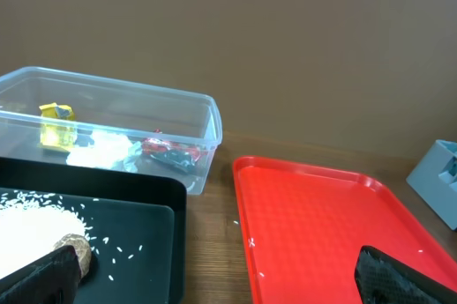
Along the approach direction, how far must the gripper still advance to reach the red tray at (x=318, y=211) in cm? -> Around 29.7 centimetres forward.
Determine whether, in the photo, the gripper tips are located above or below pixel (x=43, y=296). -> In the photo, the gripper tips are above pixel (x=43, y=296).
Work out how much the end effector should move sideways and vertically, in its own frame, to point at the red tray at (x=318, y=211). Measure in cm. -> It's 15.5 centimetres to the right and 19.8 centimetres down.
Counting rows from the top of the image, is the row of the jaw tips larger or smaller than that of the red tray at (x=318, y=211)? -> The row number is larger for the jaw tips.
